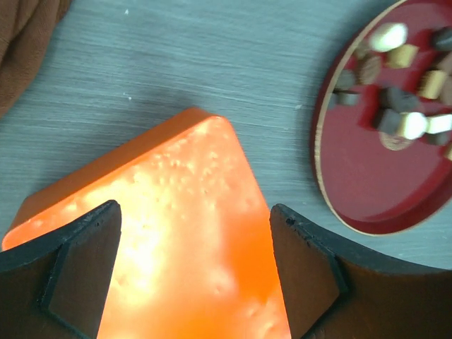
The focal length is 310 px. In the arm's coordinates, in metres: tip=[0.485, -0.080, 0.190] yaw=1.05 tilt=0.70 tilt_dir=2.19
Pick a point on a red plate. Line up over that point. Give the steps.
Red plate: pixel (388, 179)
Spot straight below the gripper: (155, 165)
Offset right in the image ≈ 0.334 m
Offset up in the image ≈ -0.061 m
Image right, in the arm's axes = (cos(yaw), sin(yaw)) = (cos(1.05), sin(1.05)) = (0.498, 0.867)
Image up, in the arm's axes = (-sin(yaw), cos(yaw)) = (-0.867, 0.498)
Move = offset right × image right + offset up × image up = 0.334 × (0.498, 0.867) + (-0.061) × (-0.867, 0.498) = (0.219, 0.259) m
New position = tip + move = (0.485, -0.080) + (0.219, 0.259) = (0.704, 0.179) m
Length of the move = √(0.219² + 0.259²) = 0.339 m
Already lined up (within 0.02 m)? 0.339 ≥ 0.02, so no
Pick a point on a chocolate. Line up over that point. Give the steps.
Chocolate: pixel (445, 38)
Spot straight below the gripper: (155, 165)
Offset right in the image ≈ 0.348 m
Offset up in the image ≈ 0.115 m
Image right, in the arm's axes = (cos(yaw), sin(yaw)) = (cos(1.05), sin(1.05)) = (0.498, 0.867)
Image up, in the arm's axes = (-sin(yaw), cos(yaw)) = (-0.867, 0.498)
Move = offset right × image right + offset up × image up = 0.348 × (0.498, 0.867) + 0.115 × (-0.867, 0.498) = (0.074, 0.359) m
New position = tip + move = (0.485, -0.080) + (0.074, 0.359) = (0.559, 0.279) m
Length of the move = √(0.074² + 0.359²) = 0.367 m
Already lined up (within 0.02 m)? 0.367 ≥ 0.02, so no
